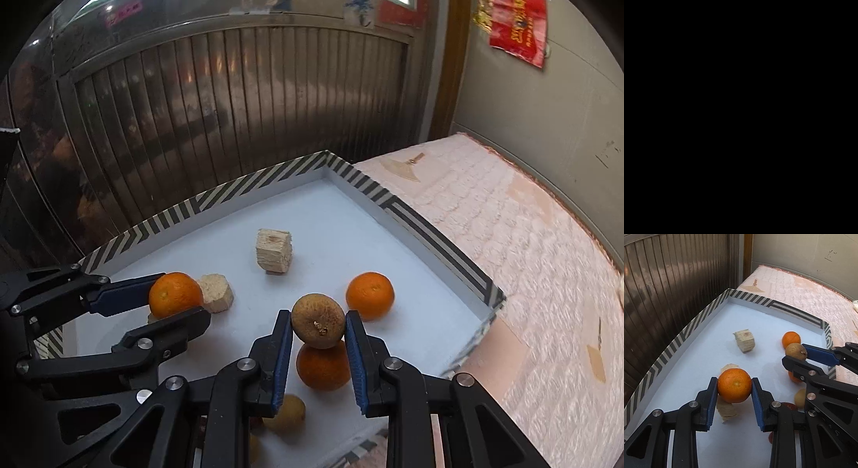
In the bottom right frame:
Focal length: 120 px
Operator: closest to cam between the surface at (x=812, y=415) and the surface at (x=784, y=396)?
Robot: surface at (x=812, y=415)
Operator: Range to the striped tray at (x=671, y=351), in metres?
Robot: 0.148
Operator: Who is nearer to the camera, the surface at (x=816, y=263) or the surface at (x=744, y=438)?
Robot: surface at (x=744, y=438)
Operator: Distance of the surface at (x=817, y=316) from the lens, in metres?
Robot: 0.272
Operator: the depth at the surface at (x=804, y=267), in metres?
Robot: 0.541
Operator: So how far away from us is the surface at (x=733, y=379) in this picture, in metres?
Robot: 0.105
